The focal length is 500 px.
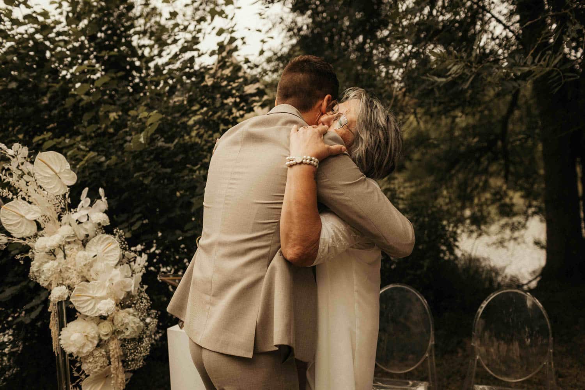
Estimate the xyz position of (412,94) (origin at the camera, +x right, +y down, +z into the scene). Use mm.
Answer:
(1114, -937, 4641)

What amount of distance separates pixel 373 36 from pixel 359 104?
3.35 meters

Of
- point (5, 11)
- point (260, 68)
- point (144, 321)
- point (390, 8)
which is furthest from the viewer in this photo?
point (260, 68)

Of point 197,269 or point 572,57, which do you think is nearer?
point 197,269

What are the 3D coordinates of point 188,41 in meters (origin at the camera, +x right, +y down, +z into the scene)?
(-0.77, -1.14, 3.70)

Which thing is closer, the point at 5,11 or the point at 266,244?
the point at 266,244

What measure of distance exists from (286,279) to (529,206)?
6520 mm

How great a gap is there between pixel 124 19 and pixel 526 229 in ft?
19.8

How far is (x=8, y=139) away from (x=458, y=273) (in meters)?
4.70

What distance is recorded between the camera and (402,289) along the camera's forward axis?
10.9 feet

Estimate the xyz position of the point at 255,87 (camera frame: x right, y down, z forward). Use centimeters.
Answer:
(-30, -88, 407)

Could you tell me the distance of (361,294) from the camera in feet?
5.94

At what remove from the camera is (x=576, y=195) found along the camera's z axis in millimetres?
5973

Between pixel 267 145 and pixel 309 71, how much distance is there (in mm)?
337

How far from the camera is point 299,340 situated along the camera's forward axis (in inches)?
63.8

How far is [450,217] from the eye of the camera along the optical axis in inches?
253

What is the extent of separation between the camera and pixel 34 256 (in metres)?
2.37

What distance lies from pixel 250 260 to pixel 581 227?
18.6 ft

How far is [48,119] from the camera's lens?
365cm

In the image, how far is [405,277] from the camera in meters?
5.34

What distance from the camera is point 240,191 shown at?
1568 millimetres

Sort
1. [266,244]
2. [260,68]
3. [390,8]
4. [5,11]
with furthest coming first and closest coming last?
[260,68]
[390,8]
[5,11]
[266,244]

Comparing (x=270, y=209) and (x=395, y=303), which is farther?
(x=395, y=303)
